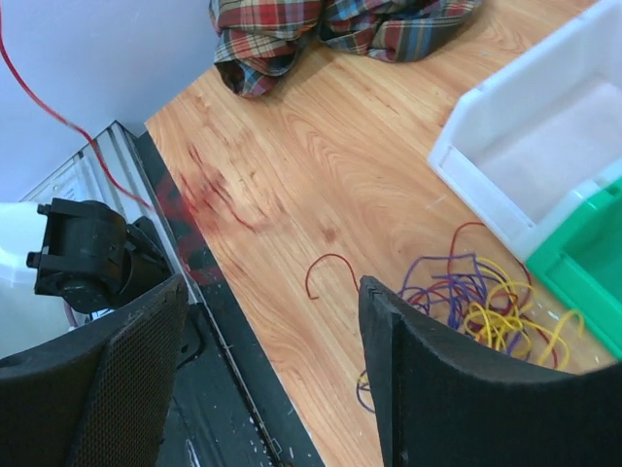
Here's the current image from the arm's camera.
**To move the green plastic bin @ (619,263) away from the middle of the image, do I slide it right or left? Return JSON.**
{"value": "right"}

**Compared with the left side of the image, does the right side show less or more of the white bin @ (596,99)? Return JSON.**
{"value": "more"}

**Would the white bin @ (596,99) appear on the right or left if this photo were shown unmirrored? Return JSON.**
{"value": "right"}

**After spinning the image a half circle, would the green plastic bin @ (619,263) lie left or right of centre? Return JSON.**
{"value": "left"}

